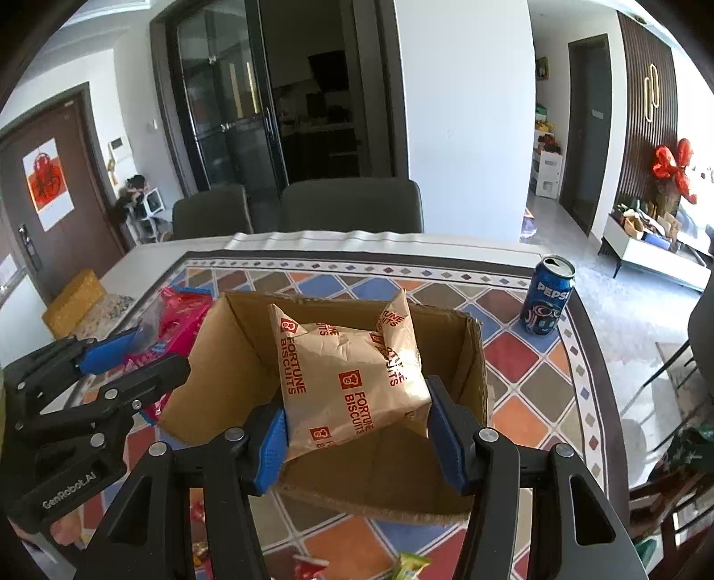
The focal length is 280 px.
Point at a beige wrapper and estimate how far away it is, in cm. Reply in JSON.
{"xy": [348, 383], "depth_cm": 9.3}
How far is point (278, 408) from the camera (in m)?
0.090
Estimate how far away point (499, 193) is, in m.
1.134
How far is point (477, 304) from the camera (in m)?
0.416
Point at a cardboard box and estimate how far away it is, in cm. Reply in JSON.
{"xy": [385, 474], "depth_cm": 23.8}
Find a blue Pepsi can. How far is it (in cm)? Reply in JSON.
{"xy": [554, 279], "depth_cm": 28.8}
